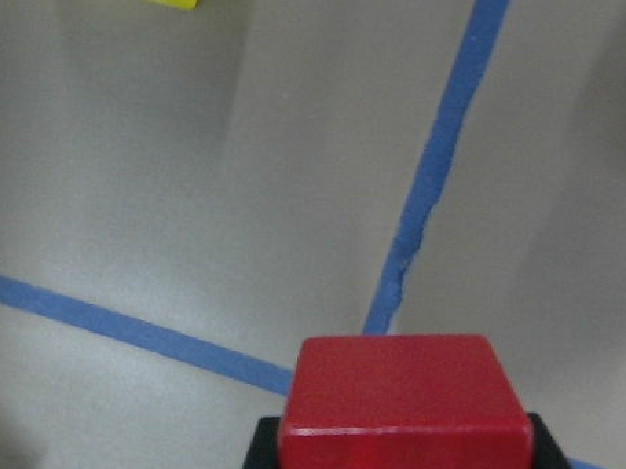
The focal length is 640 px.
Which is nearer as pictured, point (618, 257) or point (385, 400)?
point (385, 400)

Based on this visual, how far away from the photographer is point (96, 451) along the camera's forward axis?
9.29 inches

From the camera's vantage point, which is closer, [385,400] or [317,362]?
[385,400]

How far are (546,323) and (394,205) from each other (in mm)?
63

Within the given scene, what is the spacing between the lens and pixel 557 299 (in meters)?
0.201

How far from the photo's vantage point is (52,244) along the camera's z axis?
0.222 metres

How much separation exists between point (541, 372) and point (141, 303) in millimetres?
136

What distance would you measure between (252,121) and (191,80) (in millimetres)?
23

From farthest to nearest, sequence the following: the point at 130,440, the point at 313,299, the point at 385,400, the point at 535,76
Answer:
1. the point at 130,440
2. the point at 313,299
3. the point at 535,76
4. the point at 385,400

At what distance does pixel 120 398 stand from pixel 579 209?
0.550ft

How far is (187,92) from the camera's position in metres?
0.204

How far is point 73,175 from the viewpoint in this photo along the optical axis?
21.6 centimetres

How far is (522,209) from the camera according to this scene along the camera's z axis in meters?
0.197

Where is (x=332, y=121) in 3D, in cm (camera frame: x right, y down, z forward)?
(0.6, -3.5, 20.0)

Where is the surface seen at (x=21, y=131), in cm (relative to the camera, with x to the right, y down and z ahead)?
(-9.6, -3.4, 21.5)

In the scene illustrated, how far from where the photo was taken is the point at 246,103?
202 mm

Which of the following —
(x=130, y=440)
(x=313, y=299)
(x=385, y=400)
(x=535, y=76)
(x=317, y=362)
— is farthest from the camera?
(x=130, y=440)

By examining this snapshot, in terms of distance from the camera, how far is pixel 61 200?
21.8 cm

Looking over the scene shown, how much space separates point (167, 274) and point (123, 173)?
3.6 cm

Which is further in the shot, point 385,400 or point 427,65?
point 427,65

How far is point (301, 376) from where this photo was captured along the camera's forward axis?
5.72 inches

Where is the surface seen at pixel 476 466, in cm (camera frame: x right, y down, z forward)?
(3.2, 4.5, 12.4)

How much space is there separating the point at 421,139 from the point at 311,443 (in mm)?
107
